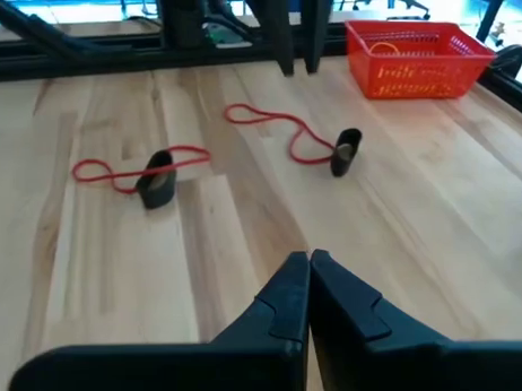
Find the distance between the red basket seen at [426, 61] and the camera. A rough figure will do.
Maybe 40 centimetres.
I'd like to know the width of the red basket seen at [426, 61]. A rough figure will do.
It measures about 16 centimetres.
